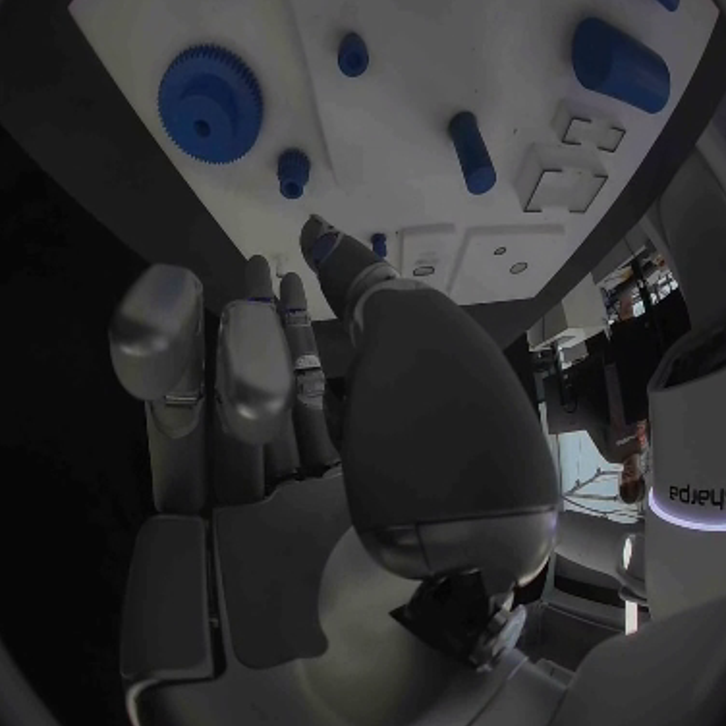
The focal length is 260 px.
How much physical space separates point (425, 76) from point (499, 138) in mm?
75

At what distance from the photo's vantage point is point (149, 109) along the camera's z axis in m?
0.09

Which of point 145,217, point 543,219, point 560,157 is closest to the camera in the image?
point 560,157

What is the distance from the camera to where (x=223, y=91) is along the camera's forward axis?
87mm

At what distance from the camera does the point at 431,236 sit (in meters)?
0.22

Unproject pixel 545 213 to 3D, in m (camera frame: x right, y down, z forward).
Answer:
(0.179, -0.109, 0.198)

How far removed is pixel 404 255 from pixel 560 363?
1.78 m

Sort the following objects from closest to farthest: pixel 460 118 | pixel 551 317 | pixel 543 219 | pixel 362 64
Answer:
pixel 362 64
pixel 460 118
pixel 543 219
pixel 551 317

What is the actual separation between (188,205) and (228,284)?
123 mm

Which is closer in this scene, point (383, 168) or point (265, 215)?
point (383, 168)

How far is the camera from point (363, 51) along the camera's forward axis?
0.245 feet

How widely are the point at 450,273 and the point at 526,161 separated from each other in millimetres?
144

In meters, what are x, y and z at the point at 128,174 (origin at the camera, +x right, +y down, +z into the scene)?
(-0.184, -0.113, 0.127)

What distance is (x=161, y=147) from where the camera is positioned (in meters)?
0.12

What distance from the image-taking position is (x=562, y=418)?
1404 mm

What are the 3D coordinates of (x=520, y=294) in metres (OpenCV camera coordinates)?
(0.235, -0.076, 0.341)

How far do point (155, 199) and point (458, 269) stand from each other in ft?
1.01

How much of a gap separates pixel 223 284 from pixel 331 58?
0.26 metres

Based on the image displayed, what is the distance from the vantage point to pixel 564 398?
1389 millimetres

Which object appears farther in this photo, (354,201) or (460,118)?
(354,201)

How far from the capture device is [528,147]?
13.9cm

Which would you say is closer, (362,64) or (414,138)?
(362,64)

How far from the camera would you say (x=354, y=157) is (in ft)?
0.45
